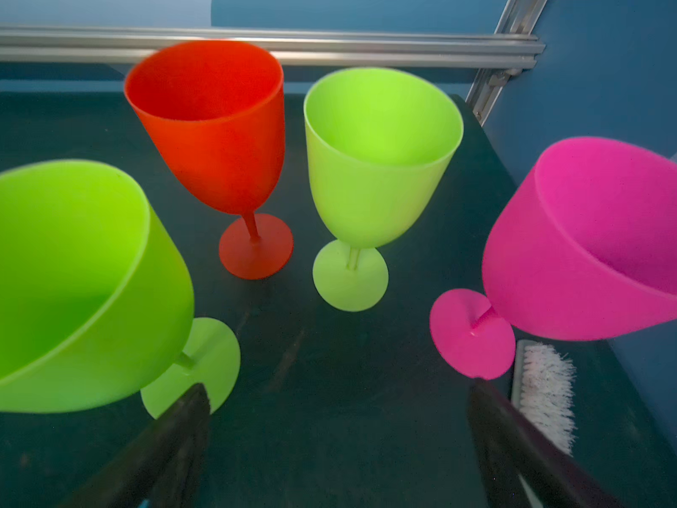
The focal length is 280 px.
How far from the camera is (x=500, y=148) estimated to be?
447mm

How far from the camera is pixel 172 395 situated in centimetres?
22.0

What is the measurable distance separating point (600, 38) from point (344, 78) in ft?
1.072

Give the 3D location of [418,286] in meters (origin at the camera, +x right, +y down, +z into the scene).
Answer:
(0.080, 0.030, 0.292)

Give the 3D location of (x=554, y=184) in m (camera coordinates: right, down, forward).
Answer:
(0.117, -0.035, 0.156)

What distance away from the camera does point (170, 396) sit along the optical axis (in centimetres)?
22.0

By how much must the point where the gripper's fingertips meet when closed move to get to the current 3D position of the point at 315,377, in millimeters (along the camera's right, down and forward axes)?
(-18, 49, 142)

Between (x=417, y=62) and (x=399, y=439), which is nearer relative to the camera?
(x=399, y=439)

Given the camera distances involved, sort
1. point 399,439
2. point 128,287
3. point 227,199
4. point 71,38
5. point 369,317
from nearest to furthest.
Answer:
1. point 128,287
2. point 227,199
3. point 399,439
4. point 369,317
5. point 71,38

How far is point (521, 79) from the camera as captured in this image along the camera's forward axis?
403 millimetres

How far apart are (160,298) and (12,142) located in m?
0.434

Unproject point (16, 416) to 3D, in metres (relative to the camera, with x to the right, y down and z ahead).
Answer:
(-0.234, 0.110, 0.206)

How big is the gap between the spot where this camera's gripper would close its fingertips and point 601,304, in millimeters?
113

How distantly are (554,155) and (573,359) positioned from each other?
0.212 meters

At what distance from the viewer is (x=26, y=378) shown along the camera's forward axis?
0.081 m

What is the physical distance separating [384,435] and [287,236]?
0.189 m

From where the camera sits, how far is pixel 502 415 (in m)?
0.082

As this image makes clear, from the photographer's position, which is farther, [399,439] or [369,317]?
[369,317]

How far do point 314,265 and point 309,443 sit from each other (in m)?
0.140

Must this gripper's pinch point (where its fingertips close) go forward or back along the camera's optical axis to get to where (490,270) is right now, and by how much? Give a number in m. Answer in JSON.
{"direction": "forward", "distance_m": 0.070}

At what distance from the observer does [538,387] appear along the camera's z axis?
0.793 feet

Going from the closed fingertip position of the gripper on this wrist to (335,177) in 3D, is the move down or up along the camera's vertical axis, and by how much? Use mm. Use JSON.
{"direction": "up", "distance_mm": 82}

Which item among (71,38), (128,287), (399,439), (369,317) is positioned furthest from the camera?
(71,38)

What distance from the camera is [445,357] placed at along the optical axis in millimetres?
257

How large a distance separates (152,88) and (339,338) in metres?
0.221

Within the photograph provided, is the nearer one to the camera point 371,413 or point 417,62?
point 371,413

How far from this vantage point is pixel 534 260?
0.435 ft
